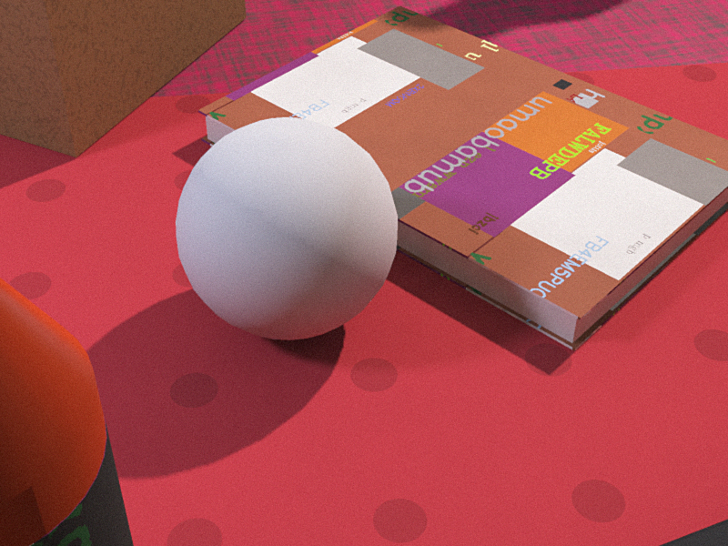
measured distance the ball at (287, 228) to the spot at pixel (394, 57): 17.4 cm
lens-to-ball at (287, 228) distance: 29.4 cm
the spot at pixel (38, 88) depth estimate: 40.0 cm
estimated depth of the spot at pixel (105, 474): 20.1 cm
